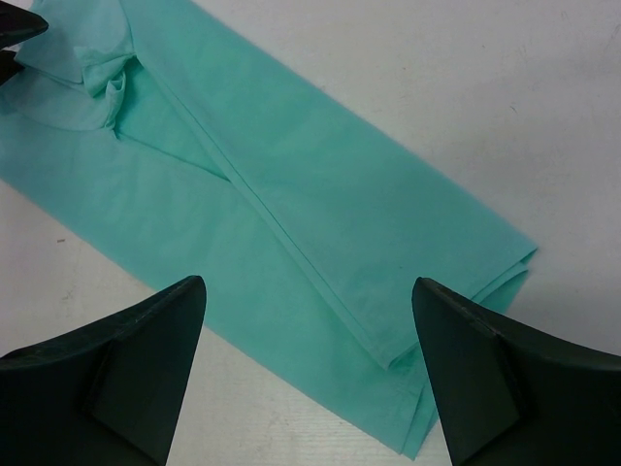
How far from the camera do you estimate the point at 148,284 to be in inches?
13.64

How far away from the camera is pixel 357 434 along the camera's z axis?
0.905 feet

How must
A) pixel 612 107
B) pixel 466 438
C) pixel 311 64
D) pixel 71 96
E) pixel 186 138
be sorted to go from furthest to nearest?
pixel 71 96 → pixel 186 138 → pixel 311 64 → pixel 612 107 → pixel 466 438

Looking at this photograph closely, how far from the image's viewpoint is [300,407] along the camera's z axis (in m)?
0.291

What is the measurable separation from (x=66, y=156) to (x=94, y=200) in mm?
67

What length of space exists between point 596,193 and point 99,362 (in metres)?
0.295

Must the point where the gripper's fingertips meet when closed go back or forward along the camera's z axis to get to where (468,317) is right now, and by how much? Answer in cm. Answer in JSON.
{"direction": "back", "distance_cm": 5.2}

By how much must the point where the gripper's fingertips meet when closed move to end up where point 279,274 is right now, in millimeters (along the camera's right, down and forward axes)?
(-20, 16, 161)

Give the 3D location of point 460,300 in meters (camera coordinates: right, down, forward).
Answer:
(0.045, 0.020, 0.112)

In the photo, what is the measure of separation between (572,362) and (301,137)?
28.1 cm

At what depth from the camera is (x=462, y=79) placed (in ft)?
0.939

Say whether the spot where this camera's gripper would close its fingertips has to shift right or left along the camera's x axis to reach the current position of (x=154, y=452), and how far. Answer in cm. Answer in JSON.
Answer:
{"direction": "left", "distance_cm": 3.9}

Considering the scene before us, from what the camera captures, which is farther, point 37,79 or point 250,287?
point 37,79

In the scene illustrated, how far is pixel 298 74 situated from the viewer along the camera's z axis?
1.080ft

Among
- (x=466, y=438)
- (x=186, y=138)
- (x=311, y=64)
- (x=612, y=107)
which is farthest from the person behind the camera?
(x=186, y=138)

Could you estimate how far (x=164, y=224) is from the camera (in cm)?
35.0

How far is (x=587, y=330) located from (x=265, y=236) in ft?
0.772

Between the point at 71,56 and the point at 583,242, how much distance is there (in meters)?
0.508

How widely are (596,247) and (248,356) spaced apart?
10.25 inches

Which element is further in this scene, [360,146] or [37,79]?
[37,79]

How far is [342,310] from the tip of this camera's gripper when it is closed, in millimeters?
150

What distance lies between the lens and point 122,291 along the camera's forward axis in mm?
355

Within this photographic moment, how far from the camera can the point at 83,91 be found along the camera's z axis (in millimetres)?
403

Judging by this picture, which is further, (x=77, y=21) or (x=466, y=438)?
(x=77, y=21)

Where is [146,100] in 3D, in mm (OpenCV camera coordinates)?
(-161, -130, 376)

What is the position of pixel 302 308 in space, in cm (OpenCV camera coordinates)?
(-0.5, 6.0, 30.1)

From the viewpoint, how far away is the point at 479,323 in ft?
0.303
